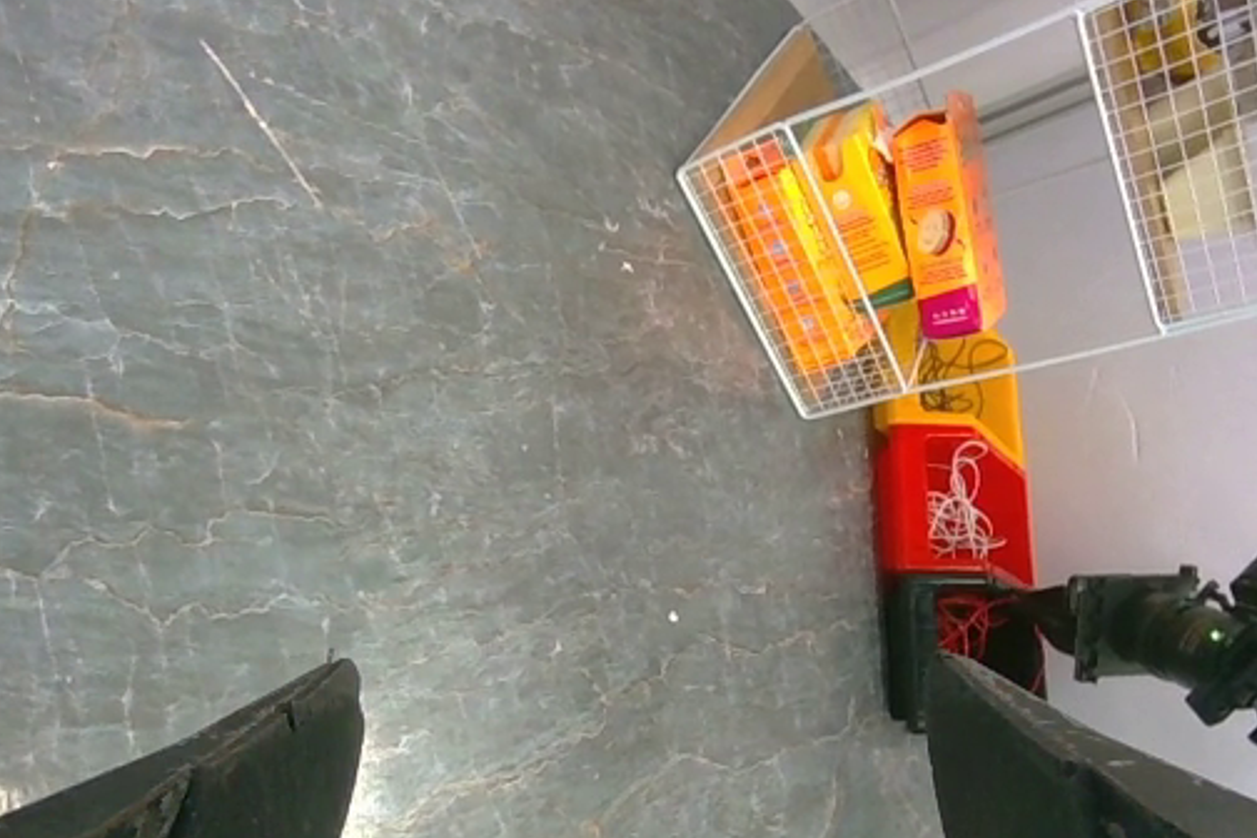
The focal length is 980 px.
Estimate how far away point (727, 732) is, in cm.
57.0
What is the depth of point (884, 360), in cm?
67.8
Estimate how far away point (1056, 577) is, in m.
0.923
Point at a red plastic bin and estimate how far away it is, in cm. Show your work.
Location: (914, 460)
Edges: (953, 427), (953, 572)
Span in pixels = 572 - 427 = 145 px
Physical span ≈ 11.8 cm
Depth = focal length × physical span / span in pixels = 980 × 11.8 / 145 = 79.8 cm
